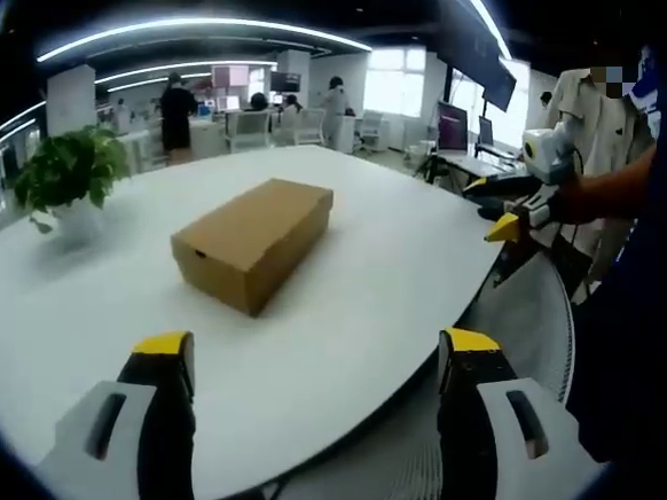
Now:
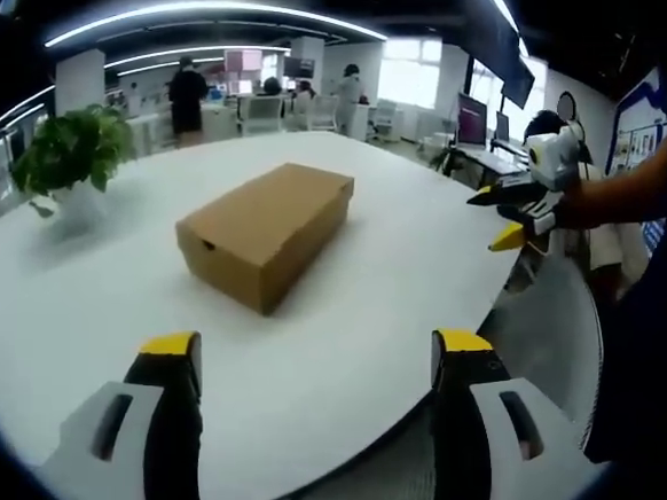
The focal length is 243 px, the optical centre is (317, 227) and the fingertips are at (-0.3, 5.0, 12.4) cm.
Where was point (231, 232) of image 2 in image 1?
[220, 242]
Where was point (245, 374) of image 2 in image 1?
[235, 370]
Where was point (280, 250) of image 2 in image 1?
[263, 256]
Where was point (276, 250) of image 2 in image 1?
[260, 256]
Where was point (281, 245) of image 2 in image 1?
[264, 252]
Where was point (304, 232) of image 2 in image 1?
[286, 240]
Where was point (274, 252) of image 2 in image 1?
[258, 259]
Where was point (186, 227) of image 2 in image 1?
[180, 239]
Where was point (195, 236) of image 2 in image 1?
[188, 247]
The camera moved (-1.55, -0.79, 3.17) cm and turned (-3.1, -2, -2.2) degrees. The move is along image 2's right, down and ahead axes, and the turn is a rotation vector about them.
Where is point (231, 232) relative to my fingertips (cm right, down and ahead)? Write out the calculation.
Match in image 1: (220, 242)
Lens distortion: small
Without the rotation = (220, 242) rotated by (3.1, 2, 2.2) degrees = (230, 225)
Shift in y = 225 − 232 = -7 px, too small to triangulate
Depth by eye ≈ 28.7 cm
Right of the camera ≈ -10.6 cm
Down from the camera ≈ 0.6 cm
From the fingertips = (right, down, depth) − fingertips = (-10.6, 0.6, 28.7) − (-0.3, 5.0, 12.4) = (-10.3, -4.4, 16.3) cm
Would closing now pinch that exact spot? no
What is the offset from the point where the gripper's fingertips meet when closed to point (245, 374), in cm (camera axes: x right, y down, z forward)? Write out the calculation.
Match in image 1: (235, 370)
Lens distortion: significant, but it mostly cancels in the depth
Without the rotation = (235, 370) rotated by (3.1, 2, 2.2) degrees = (242, 348)
Shift in y = 348 − 374 = -26 px
Pixels from centre = 348 − 227 = 121 px
Depth = (focal length × move down − pixels from centre × move ahead) / shift = (243 × (-0.79) − 121 × 3.17) / (-26) = (-191.97 − 383.57) / (-26) = -575.54 / (-26) = 22.1 cm
Right of the camera ≈ -7.8 cm
Down from the camera ≈ 16.0 cm
From the fingertips = (right, down, depth) − fingertips = (-7.8, 16.0, 22.1) − (-0.3, 5.0, 12.4) = (-7.5, 11.0, 9.7) cm
Would closing now pinch that exact spot? no
